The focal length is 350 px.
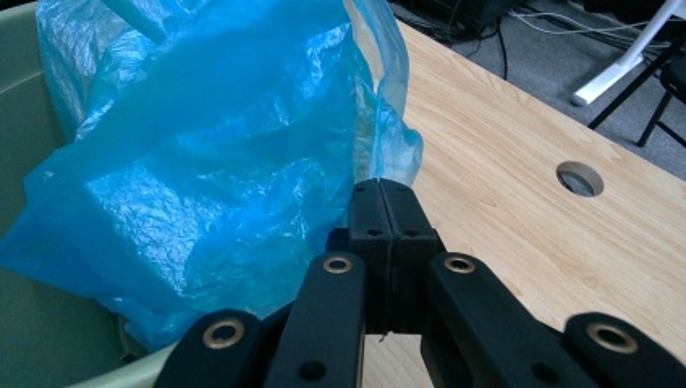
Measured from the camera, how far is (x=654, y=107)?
4.560 feet

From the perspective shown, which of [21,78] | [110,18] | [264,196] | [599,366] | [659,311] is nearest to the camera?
[599,366]

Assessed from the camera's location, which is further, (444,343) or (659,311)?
(659,311)

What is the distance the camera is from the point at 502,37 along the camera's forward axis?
1.646 metres

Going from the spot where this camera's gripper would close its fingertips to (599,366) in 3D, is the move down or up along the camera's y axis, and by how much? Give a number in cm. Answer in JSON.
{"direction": "down", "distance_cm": 1.8}

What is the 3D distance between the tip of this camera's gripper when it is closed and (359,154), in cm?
3.1

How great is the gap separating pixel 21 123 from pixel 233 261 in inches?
6.83

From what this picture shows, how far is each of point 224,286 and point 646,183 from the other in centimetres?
45.7

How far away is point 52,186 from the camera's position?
0.129 m

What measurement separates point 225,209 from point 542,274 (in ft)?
0.988

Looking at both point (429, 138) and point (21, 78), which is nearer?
point (21, 78)

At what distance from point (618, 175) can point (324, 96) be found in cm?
40.7

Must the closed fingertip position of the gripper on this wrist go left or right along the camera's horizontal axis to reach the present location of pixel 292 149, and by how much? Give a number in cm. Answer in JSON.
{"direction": "left", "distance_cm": 2.8}

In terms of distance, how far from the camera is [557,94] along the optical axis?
1.422 meters

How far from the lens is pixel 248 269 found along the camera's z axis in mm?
127

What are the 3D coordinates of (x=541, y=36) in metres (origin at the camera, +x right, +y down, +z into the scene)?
(0.948, -0.751, 1.664)

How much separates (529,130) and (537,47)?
1.489 metres

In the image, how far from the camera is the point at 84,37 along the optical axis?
0.168m

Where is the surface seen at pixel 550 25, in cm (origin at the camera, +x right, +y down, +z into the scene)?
(103.3, -83.6, 172.8)

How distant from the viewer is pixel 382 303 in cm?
8.0

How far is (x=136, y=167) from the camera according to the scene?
0.134 metres

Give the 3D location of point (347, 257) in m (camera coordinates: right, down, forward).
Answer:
(0.001, 0.014, 0.074)

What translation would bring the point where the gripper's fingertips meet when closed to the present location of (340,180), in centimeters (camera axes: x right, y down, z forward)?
(-0.9, -1.1, 1.1)

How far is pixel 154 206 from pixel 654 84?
1989 mm

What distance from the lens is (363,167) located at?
134mm

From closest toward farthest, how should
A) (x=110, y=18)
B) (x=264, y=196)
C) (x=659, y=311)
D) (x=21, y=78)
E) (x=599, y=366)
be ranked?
(x=599, y=366), (x=264, y=196), (x=110, y=18), (x=21, y=78), (x=659, y=311)

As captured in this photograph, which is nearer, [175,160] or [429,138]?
[175,160]
